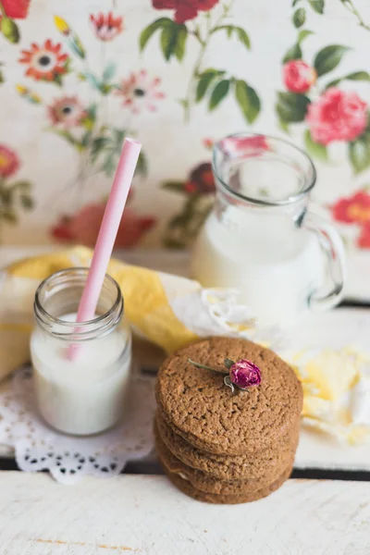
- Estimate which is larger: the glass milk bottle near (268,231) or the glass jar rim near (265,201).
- Larger one: the glass milk bottle.
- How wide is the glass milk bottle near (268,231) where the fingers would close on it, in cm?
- Approximately 9.2 centimeters.
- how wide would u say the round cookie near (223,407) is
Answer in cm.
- roughly 7.1 centimeters
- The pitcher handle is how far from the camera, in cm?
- Roughly 73.1 centimeters from the viewpoint.
